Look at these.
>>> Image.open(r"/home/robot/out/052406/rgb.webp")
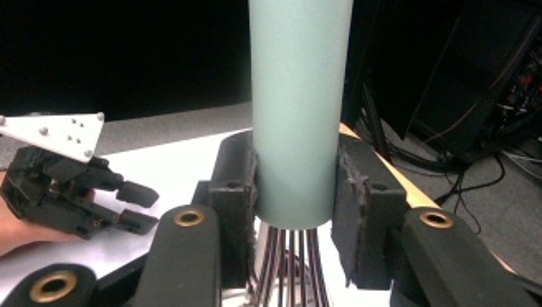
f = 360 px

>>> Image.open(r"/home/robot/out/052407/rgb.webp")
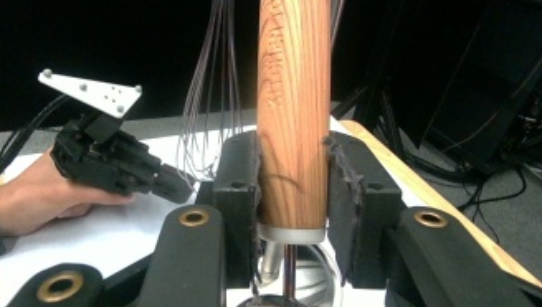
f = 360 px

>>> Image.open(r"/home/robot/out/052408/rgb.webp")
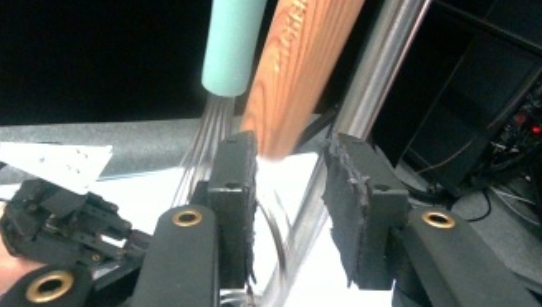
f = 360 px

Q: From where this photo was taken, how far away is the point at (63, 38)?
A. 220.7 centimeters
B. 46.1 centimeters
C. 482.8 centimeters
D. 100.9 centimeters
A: D
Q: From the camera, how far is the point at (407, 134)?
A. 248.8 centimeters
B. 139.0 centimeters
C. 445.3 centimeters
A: B
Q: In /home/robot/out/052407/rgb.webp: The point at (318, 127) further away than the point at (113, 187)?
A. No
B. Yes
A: A
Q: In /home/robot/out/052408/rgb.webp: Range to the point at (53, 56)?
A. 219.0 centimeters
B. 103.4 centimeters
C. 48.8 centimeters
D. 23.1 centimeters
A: B
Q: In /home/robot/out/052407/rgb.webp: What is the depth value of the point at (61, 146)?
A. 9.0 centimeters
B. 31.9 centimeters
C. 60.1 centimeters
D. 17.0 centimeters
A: B
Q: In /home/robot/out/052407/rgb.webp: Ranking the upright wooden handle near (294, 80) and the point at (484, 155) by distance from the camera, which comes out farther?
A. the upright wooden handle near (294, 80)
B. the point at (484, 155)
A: B
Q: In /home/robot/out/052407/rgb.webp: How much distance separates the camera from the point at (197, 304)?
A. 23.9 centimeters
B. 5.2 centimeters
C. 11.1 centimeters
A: B
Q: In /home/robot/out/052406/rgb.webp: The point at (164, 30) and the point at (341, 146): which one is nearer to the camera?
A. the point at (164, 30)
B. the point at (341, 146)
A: B
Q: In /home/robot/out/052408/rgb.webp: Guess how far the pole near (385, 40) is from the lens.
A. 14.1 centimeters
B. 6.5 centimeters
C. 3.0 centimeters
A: A
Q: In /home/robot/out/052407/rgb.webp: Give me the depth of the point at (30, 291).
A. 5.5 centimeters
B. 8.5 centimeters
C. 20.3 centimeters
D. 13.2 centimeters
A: A
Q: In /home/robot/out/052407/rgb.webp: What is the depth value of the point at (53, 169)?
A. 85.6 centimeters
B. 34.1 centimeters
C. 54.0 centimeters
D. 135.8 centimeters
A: B
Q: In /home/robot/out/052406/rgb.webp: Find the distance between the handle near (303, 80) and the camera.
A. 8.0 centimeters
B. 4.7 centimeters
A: A
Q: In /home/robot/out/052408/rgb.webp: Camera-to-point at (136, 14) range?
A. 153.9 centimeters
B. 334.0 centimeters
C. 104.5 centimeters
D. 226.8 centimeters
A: C
